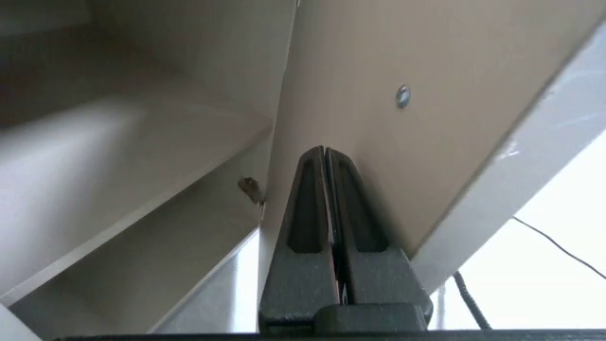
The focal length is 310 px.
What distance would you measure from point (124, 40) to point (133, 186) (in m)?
0.382

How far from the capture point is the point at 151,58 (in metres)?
0.581

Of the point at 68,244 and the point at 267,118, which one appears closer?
the point at 68,244

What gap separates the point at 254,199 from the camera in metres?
0.638

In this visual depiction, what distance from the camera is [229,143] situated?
0.467 meters

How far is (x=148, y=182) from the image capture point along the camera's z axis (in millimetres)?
376

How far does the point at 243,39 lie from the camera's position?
19.04 inches

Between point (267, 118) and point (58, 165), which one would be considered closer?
point (58, 165)

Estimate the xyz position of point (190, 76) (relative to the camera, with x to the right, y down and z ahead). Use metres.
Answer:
(-0.209, -0.185, 0.570)

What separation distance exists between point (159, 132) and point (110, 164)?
88 mm

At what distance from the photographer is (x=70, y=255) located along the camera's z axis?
29.5 centimetres

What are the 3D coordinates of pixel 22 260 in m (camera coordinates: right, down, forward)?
(-0.254, 0.077, 0.275)

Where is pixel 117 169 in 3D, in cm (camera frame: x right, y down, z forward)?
(-23.0, -0.8, 38.0)

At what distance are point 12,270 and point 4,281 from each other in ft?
0.034

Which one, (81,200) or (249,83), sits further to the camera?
(249,83)

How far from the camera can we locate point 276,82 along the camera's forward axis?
49.9 cm

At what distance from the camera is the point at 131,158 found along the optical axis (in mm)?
397

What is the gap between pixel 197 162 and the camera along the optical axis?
421mm

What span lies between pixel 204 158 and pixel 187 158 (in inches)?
0.93

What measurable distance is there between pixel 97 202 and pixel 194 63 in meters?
0.317

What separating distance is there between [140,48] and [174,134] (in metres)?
0.259
